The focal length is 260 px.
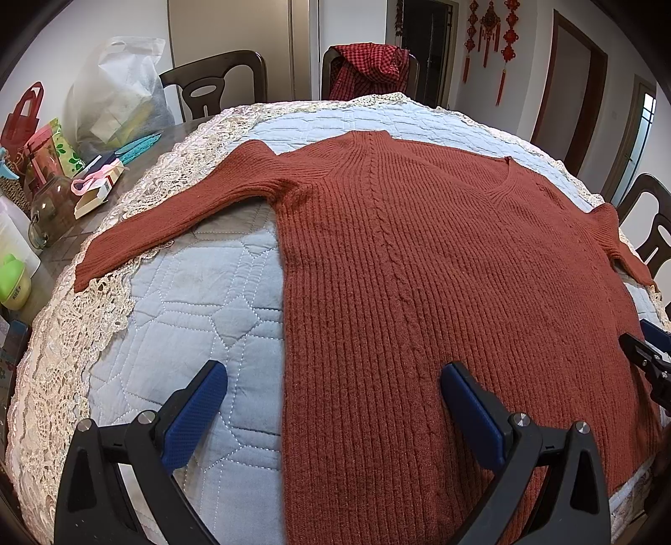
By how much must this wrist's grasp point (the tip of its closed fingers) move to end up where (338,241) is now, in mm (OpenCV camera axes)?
(4, -62, 21)

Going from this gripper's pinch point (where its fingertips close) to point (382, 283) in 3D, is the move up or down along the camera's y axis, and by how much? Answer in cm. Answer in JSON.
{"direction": "up", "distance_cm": 3.7}

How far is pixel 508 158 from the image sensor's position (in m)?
0.267

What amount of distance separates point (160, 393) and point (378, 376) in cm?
10.4

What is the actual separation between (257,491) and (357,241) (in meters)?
0.140

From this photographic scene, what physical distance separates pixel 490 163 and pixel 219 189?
1.038 feet

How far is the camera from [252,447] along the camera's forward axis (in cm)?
8.8

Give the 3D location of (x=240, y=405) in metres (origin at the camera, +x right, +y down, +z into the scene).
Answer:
(-0.039, 0.051, 0.099)

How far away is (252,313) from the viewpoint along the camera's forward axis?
0.422ft

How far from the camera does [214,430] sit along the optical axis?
0.091 metres

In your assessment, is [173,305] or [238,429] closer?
[238,429]

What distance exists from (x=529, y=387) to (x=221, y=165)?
0.895 feet

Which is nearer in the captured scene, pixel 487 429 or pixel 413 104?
pixel 487 429

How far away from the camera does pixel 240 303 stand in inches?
5.22

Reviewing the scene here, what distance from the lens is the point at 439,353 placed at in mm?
108

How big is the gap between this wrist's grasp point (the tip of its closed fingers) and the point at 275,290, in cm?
4.5

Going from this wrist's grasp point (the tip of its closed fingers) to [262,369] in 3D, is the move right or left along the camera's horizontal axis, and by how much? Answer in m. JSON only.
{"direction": "left", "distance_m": 0.031}

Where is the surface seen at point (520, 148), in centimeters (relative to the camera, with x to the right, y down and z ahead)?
(38.1, -28.1, 35.9)

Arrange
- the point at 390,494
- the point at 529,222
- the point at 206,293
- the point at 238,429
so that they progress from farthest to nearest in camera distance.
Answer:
the point at 529,222 > the point at 206,293 > the point at 238,429 > the point at 390,494

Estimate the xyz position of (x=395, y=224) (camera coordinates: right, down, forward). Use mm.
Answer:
(43, -42, 164)

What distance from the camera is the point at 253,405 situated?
100 millimetres

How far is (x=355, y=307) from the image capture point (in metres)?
0.123

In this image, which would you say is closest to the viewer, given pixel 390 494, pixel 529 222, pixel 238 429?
pixel 390 494

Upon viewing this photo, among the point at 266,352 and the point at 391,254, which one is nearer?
the point at 266,352

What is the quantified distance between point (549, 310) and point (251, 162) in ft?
0.802

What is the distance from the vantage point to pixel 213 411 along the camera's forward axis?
0.089 metres

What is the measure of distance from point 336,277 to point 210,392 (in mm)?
84
